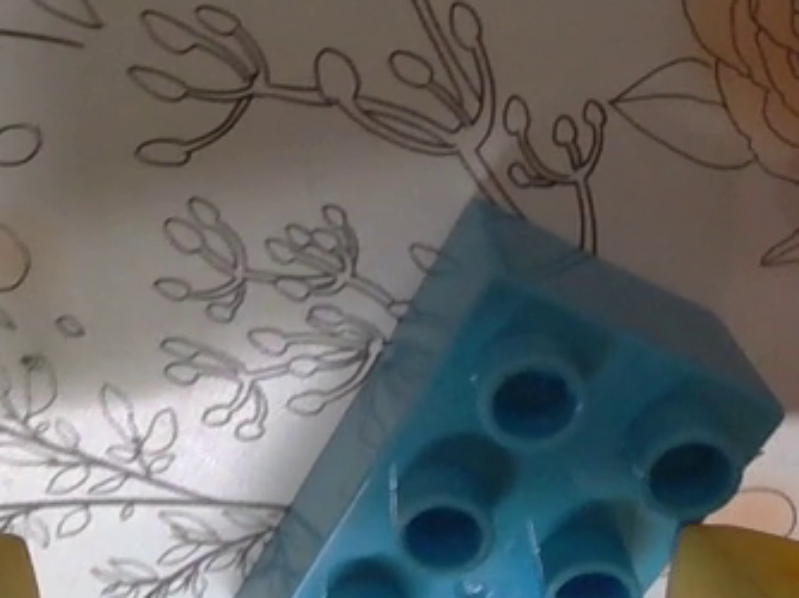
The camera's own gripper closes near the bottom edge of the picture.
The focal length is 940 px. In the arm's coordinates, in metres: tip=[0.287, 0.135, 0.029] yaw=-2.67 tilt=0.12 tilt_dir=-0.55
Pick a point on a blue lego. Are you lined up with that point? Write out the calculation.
Blue lego: at (556, 410)
Spot straight below the gripper: (353, 572)
Offset right in the image ≈ 0.018 m
Offset up in the image ≈ 0.019 m
Image right, in the arm's axes = (cos(yaw), sin(yaw)) = (cos(-2.67), sin(-2.67)) = (-0.891, -0.454)
Image up, in the arm's axes = (-sin(yaw), cos(yaw)) = (0.454, -0.891)
Move = offset right × image right + offset up × image up = 0.018 × (-0.891, -0.454) + 0.019 × (0.454, -0.891) = (-0.007, -0.025) m
Target = tip + move = (0.287, 0.135) + (-0.007, -0.025) = (0.280, 0.110) m
Length of the move = √((-0.007)² + (-0.025)²) = 0.026 m
Lined up (within 0.02 m)? 0.026 ≥ 0.02, so no
